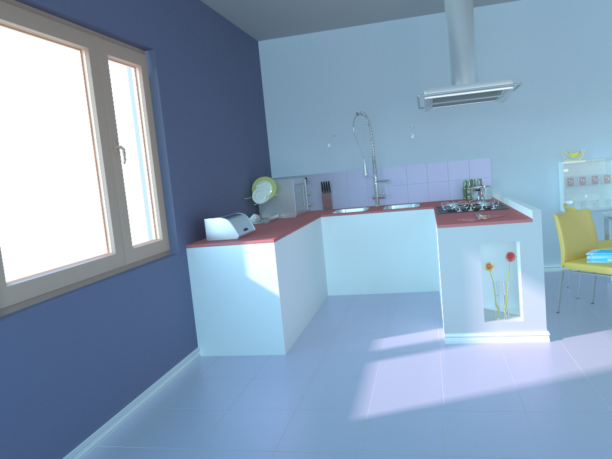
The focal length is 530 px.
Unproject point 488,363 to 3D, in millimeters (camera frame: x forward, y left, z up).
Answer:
(2957, -1019, -745)

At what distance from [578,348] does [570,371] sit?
1.18 ft

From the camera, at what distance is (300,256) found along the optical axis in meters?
3.97

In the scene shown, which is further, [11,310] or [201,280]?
[201,280]

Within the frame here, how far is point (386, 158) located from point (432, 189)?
54cm

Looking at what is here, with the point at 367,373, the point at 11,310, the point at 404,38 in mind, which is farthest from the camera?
the point at 404,38

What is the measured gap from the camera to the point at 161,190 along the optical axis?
328 centimetres

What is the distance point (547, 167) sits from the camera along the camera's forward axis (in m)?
4.91

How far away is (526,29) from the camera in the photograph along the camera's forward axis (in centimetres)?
480

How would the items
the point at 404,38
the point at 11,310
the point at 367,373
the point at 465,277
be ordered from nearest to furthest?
the point at 11,310 < the point at 367,373 < the point at 465,277 < the point at 404,38

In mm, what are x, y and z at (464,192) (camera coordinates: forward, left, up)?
(4887, -1463, 339)

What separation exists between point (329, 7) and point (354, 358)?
2.93 m

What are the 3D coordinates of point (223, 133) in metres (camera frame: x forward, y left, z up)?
(4.24, 0.66, 0.77)

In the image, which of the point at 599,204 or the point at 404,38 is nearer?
the point at 599,204

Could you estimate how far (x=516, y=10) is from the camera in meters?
4.80

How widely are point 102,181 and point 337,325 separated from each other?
6.60 ft

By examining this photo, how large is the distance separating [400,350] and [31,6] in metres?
2.66

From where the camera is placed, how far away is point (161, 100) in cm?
327

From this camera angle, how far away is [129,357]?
2.74 meters

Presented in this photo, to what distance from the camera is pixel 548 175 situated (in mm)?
4911

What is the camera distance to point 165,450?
91.7 inches

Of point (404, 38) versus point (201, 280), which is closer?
point (201, 280)

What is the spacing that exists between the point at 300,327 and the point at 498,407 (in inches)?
66.3
